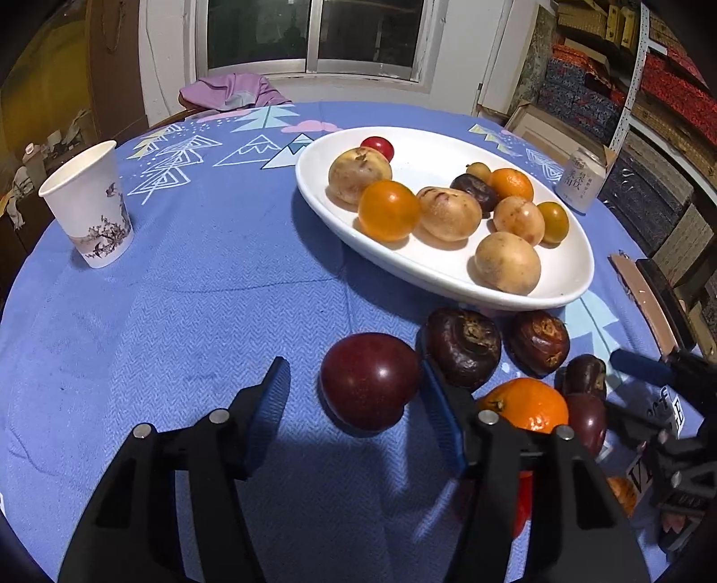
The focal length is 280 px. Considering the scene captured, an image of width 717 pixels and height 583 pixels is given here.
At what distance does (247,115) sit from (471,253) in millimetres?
416

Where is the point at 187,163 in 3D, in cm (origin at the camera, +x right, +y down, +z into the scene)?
(-19.8, -15.6, 25.6)

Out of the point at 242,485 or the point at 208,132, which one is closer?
the point at 242,485

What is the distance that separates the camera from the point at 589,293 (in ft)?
0.608

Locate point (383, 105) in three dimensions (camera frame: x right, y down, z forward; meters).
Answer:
(0.057, -0.370, 0.443)

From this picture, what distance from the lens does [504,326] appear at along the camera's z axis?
0.149 m

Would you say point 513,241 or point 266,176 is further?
point 266,176

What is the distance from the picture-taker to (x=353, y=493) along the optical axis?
3.63 inches

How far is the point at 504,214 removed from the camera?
0.181 meters

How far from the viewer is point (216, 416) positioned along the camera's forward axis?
73 mm

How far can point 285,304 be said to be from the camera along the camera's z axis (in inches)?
5.81

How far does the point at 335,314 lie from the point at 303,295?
22 mm

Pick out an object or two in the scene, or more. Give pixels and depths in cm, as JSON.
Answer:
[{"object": "orange", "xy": [526, 404], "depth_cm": 8.2}]

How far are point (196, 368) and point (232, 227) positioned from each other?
0.361 ft

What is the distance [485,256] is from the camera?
147 millimetres

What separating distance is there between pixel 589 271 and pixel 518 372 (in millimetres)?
98

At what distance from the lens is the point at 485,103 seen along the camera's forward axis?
3.620 feet

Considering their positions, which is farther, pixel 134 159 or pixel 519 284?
pixel 134 159
